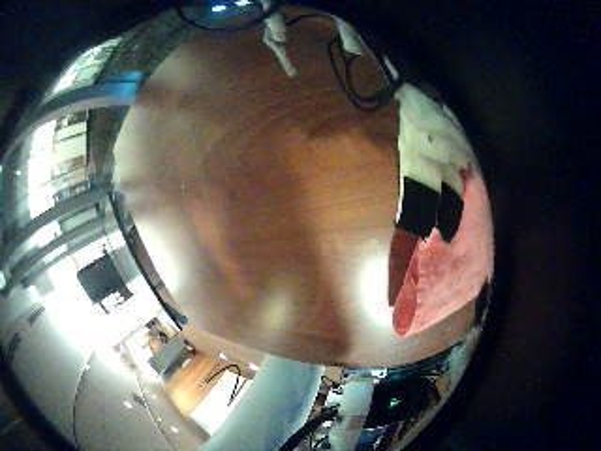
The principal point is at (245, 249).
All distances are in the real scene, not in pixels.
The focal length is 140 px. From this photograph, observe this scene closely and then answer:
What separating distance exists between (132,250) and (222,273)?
1.926 feet

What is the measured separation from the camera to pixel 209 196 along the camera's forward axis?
158 millimetres

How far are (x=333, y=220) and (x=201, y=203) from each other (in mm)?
147

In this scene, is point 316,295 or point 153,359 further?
point 153,359

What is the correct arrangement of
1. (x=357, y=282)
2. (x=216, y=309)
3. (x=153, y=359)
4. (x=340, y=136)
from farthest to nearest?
(x=153, y=359)
(x=216, y=309)
(x=357, y=282)
(x=340, y=136)

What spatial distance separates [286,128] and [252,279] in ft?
0.55

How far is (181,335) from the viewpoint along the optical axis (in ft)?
14.94

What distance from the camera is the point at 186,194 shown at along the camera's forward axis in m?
0.17

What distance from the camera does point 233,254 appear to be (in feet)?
0.59

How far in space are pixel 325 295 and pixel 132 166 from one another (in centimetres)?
40.9

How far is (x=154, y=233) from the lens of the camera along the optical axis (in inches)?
10.75

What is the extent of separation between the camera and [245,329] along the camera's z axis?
0.26 m

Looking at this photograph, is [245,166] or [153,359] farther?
[153,359]

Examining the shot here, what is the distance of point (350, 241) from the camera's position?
0.10 metres

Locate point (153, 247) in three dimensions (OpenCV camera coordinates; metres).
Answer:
(-0.224, -0.007, 0.310)

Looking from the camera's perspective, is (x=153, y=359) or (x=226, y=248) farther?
(x=153, y=359)

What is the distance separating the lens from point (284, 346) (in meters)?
0.22

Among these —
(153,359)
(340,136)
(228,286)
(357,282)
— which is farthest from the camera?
(153,359)

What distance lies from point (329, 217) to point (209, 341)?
12.562 ft

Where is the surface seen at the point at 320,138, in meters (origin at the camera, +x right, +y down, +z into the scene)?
(0.058, -0.085, 0.080)

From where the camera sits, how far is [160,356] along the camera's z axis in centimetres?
393.4

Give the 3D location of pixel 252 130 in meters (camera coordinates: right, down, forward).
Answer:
(0.008, -0.106, 0.101)

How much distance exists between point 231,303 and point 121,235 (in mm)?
666
